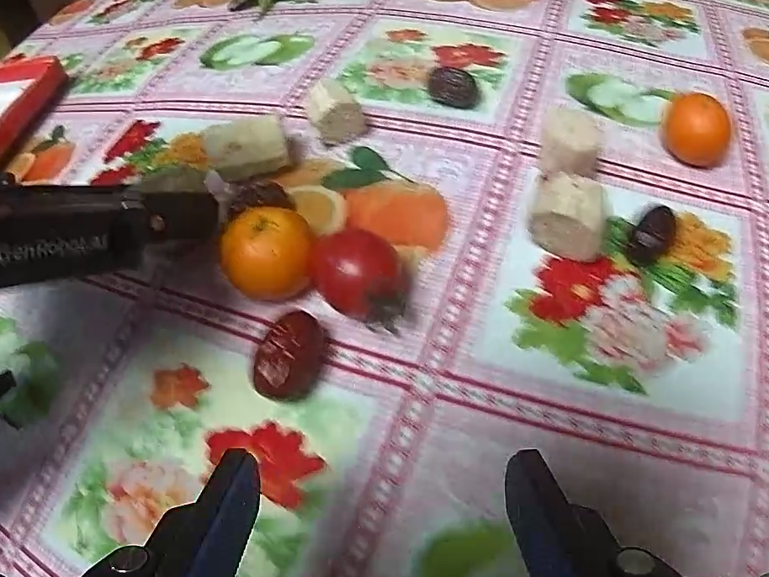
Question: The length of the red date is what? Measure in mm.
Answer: 31 mm

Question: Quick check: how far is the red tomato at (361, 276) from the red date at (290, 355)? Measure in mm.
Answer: 34 mm

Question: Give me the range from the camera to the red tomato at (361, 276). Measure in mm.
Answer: 167 mm

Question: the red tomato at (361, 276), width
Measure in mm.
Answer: 34 mm

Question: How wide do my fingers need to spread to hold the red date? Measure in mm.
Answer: 22 mm

